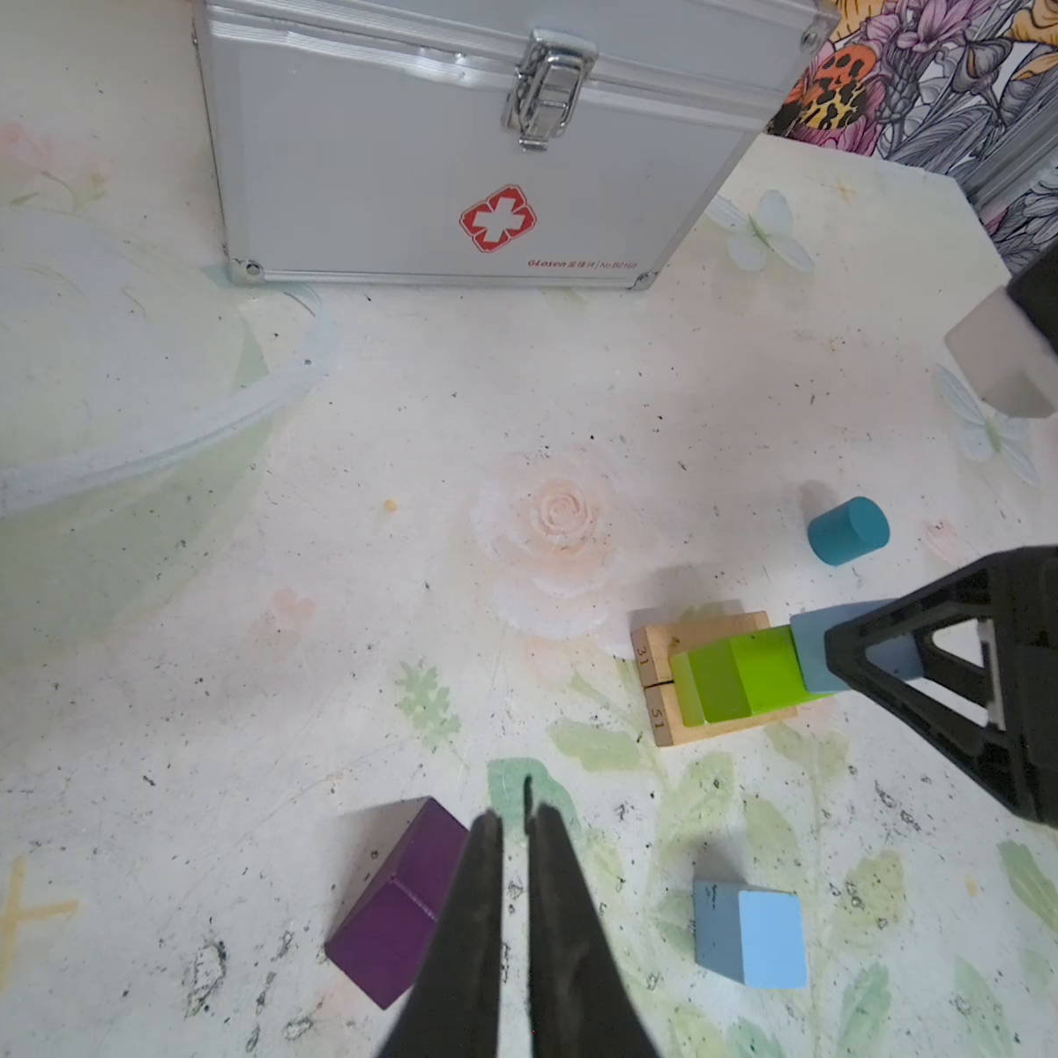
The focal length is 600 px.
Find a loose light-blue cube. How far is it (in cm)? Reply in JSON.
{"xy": [749, 935], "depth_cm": 22.8}
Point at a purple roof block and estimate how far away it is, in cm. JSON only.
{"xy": [401, 902], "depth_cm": 19.4}
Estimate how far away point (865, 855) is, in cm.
29.2
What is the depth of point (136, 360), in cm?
25.9
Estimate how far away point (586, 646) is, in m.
0.282
